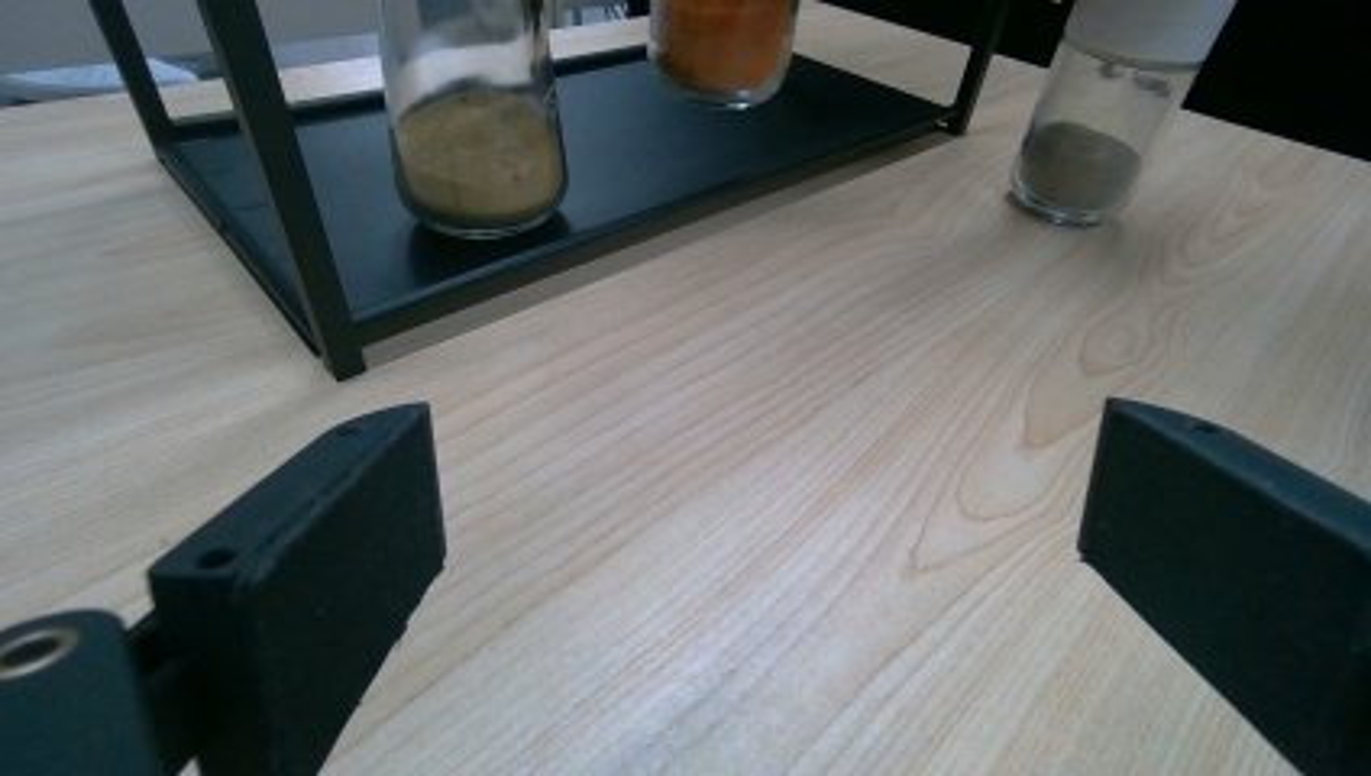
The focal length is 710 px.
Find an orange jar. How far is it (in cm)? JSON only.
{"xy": [722, 46], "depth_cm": 28.5}
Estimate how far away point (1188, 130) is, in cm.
48.5
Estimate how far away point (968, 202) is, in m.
0.37
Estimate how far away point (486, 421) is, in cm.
22.1
